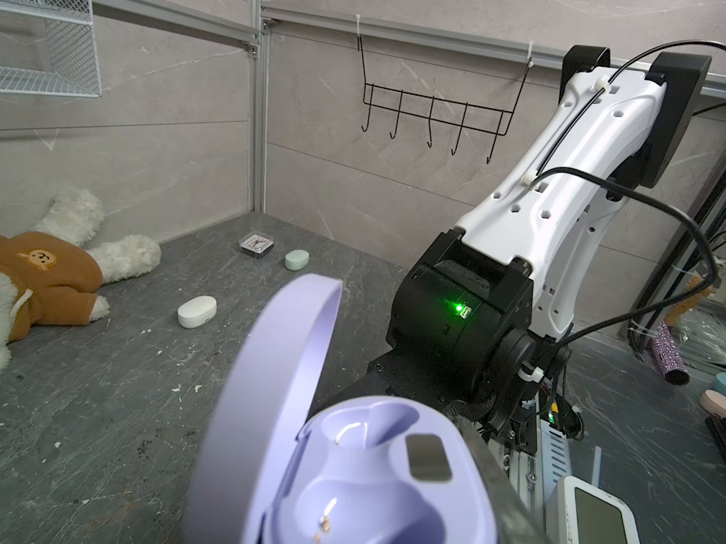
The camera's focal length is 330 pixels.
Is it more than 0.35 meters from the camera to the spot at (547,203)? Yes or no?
No.
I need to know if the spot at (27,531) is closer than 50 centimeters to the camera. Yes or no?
Yes.
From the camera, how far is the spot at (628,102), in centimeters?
Somewhere near 21.7 centimeters.
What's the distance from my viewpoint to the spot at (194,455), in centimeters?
I'd estimate 38.4 centimeters.
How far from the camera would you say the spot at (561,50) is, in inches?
Depth: 21.5 inches.
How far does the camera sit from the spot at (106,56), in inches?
22.3 inches.
